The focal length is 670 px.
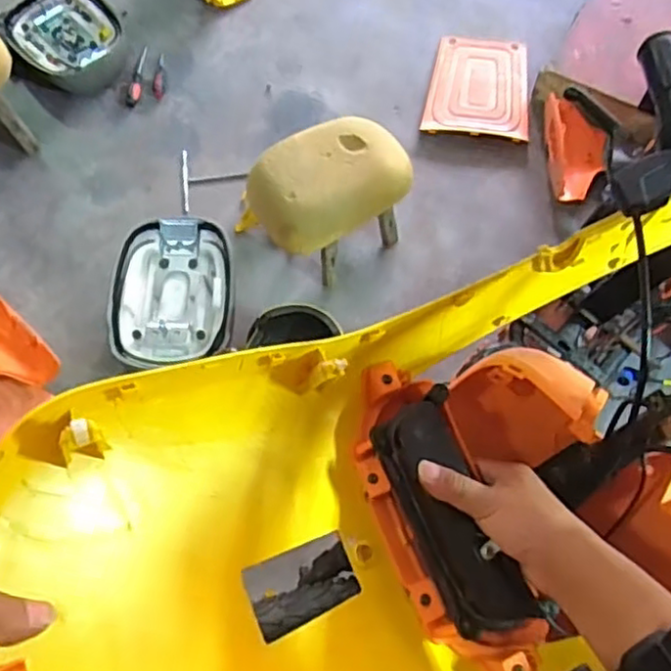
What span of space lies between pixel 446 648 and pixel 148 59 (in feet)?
5.898

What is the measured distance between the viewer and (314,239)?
1399 mm

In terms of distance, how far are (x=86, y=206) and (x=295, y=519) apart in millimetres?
1438

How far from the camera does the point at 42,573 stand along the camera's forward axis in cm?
35.1

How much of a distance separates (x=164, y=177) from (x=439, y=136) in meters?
0.719

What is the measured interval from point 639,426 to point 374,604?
0.245m

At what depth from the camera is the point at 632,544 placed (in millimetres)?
650

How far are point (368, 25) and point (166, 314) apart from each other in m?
1.036

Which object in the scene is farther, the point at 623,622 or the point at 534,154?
the point at 534,154

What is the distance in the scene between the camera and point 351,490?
55.3cm

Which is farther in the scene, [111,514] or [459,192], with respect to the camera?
[459,192]

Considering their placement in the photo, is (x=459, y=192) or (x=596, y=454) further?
(x=459, y=192)

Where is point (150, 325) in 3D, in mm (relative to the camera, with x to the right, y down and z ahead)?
(-400, -22, 1455)

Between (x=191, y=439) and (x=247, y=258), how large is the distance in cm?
124.1

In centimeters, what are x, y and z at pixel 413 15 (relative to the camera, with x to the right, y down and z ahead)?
(21.9, -90.1, 189.6)

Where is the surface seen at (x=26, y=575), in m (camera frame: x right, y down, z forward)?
(-0.158, 0.123, 0.344)

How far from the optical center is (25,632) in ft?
1.006

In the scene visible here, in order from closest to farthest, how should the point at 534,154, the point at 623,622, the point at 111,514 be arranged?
the point at 111,514, the point at 623,622, the point at 534,154

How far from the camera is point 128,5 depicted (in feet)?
6.579

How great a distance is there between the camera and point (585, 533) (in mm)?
469

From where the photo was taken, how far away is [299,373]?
20.58 inches

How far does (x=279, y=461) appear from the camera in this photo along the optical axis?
1.655 feet

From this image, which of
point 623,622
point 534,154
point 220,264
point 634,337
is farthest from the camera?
point 534,154
